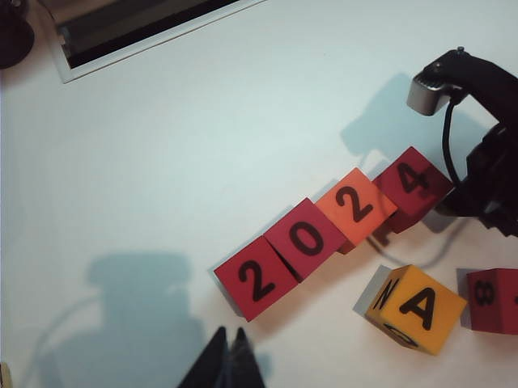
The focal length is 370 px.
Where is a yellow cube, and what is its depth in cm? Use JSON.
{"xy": [414, 309], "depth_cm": 28.9}
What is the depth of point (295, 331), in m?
0.334
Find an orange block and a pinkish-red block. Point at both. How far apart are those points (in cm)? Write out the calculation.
Orange block: at (354, 205), depth ≈ 31.0 cm
Pinkish-red block: at (254, 276), depth ≈ 29.9 cm
Difference in the image plane ≈ 10.2 cm
Depth difference = 31.0 - 29.9 = 1.1 cm
Distance = sqrt(difference in the image plane^2 + depth difference^2) = sqrt(10.2^2 + 1.1^2) = 10.3 cm
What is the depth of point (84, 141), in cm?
39.4
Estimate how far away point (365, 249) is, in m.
0.353
